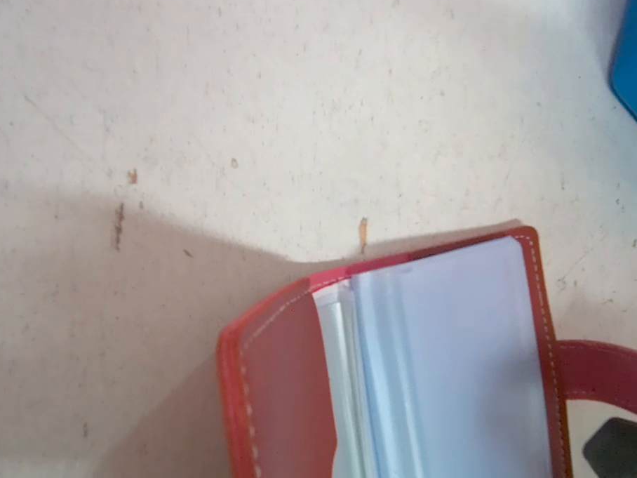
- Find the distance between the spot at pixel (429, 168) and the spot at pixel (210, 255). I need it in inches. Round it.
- 3 in
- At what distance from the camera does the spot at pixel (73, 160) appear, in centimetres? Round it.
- 10 cm
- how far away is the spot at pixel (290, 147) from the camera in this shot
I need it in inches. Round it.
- 5 in
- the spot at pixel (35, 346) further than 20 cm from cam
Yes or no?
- No
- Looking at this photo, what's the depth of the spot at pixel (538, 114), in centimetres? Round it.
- 19 cm
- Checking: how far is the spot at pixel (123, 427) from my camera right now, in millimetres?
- 99 mm
